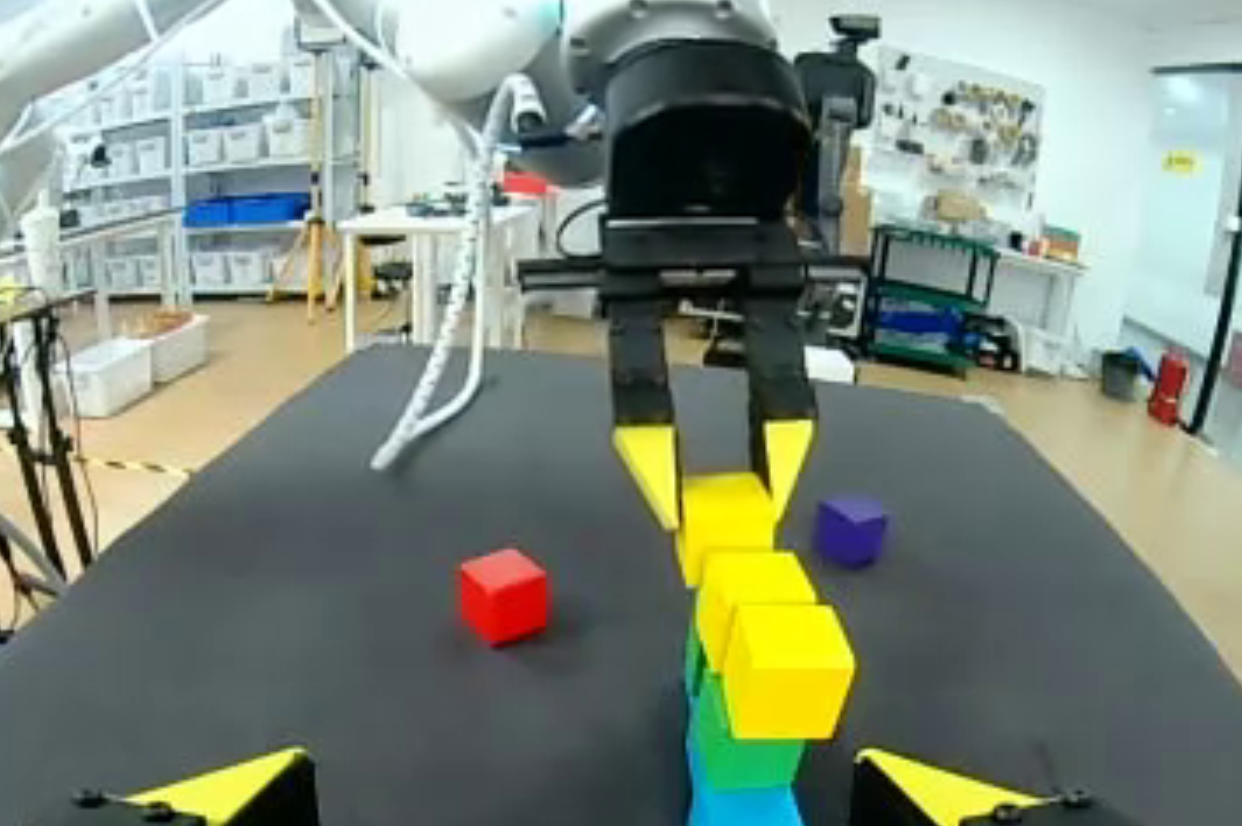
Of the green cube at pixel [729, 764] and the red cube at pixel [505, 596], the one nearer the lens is the green cube.
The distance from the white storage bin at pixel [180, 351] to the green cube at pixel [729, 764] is 344.0 centimetres.
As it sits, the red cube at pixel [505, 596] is 2.9 centimetres tall.
